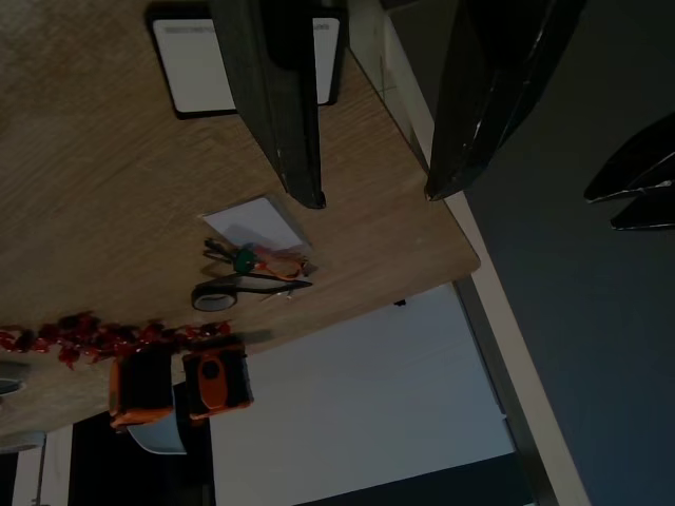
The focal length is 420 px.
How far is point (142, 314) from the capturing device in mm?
467

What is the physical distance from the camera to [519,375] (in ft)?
2.105

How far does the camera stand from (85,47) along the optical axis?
0.192m

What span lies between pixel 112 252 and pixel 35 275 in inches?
2.76

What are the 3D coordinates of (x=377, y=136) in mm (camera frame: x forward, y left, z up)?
(292, -26, 85)

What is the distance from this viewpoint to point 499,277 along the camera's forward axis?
0.629 m

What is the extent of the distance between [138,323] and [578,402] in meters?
0.556

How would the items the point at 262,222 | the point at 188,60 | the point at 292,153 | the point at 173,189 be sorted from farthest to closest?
the point at 262,222, the point at 173,189, the point at 188,60, the point at 292,153

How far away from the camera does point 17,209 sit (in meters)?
0.275

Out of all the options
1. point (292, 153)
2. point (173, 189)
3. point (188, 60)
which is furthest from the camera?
point (173, 189)

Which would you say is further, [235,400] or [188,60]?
[235,400]

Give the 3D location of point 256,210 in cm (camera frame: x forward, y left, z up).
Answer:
(33.5, 6.5, 4.0)

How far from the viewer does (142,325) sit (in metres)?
0.494

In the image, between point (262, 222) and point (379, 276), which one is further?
point (379, 276)

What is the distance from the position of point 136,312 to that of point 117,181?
8.92 inches

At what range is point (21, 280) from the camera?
0.354m

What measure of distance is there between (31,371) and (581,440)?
70.9 centimetres

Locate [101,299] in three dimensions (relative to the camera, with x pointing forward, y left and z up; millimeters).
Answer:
(415, 233, -38)

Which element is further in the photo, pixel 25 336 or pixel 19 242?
pixel 25 336

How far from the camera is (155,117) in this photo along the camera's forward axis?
0.769 feet

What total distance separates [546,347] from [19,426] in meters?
0.926

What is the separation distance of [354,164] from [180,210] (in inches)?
5.25

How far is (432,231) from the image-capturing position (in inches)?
17.45
